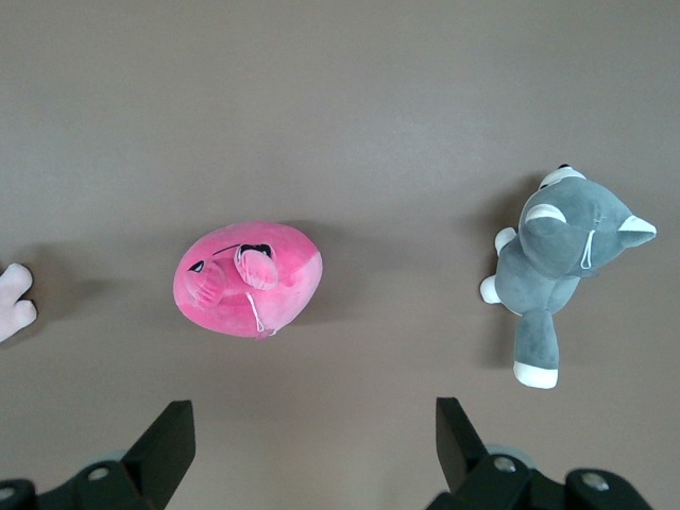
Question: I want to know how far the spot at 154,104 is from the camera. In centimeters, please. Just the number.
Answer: 57.2

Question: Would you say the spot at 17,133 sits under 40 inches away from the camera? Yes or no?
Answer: Yes.

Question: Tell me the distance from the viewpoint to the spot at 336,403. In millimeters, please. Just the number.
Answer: 641

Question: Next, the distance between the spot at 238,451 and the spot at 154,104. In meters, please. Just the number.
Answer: 0.542

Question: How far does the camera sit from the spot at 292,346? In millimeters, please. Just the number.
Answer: 627

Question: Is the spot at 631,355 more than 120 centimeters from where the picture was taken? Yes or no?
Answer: No.

